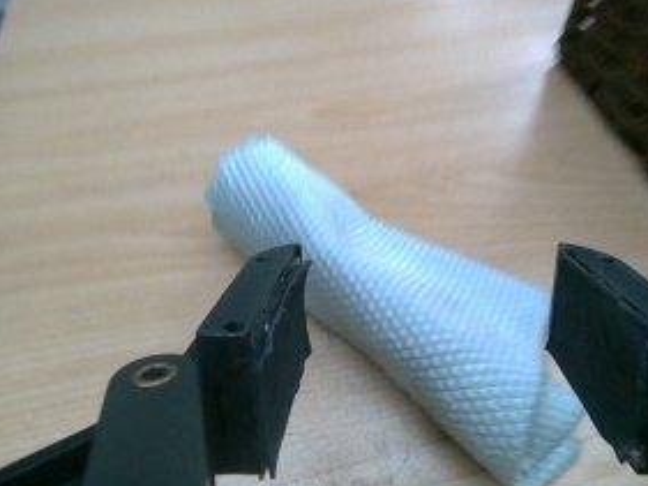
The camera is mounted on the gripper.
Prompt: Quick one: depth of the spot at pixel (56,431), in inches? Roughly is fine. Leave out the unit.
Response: 6

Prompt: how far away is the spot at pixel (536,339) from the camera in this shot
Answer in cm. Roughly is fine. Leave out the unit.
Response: 14

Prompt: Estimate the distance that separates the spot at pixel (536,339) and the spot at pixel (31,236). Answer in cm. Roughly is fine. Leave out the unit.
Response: 19

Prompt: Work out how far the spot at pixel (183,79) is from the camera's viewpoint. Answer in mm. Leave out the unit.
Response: 265

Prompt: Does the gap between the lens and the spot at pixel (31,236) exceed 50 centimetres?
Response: No.

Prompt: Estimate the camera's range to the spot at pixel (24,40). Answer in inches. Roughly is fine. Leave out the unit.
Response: 12

